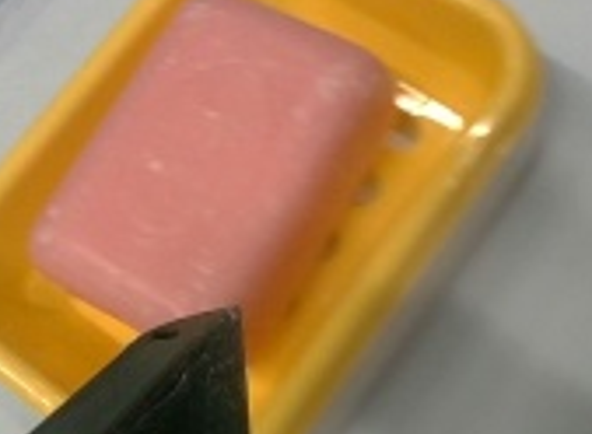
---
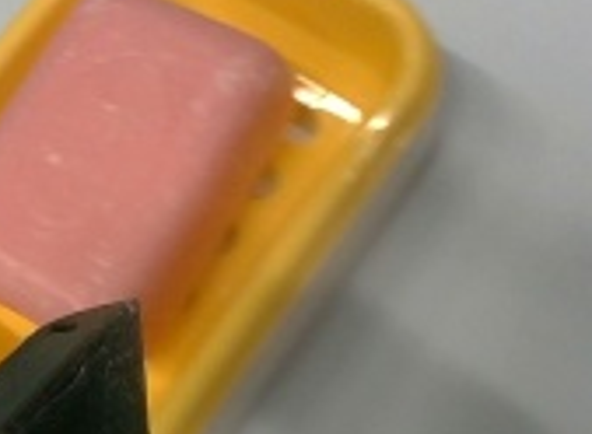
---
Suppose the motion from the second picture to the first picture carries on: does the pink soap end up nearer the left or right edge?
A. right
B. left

A

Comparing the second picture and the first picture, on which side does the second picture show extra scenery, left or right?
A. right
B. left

A

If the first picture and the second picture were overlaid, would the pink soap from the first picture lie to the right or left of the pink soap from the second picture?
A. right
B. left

A

